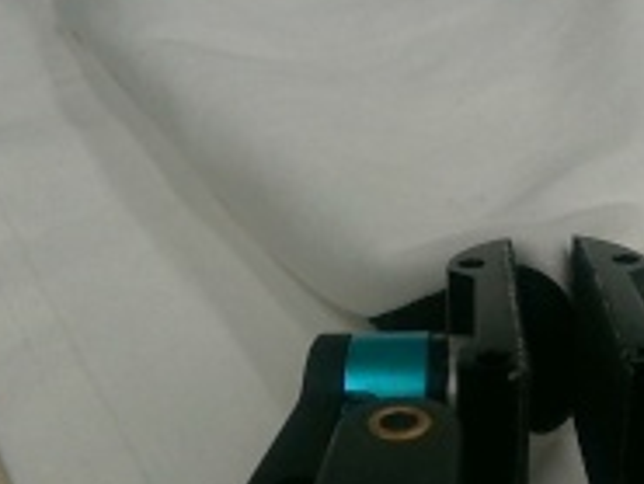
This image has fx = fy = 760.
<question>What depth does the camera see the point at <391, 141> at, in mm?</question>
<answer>166 millimeters</answer>
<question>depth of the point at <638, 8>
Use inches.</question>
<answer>6.9 inches</answer>
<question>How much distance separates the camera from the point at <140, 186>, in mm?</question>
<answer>173 millimeters</answer>
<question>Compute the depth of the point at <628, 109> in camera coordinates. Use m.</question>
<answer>0.157 meters</answer>
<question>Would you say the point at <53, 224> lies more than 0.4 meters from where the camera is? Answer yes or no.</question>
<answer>no</answer>
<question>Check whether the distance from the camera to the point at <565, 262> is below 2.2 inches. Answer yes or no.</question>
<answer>no</answer>
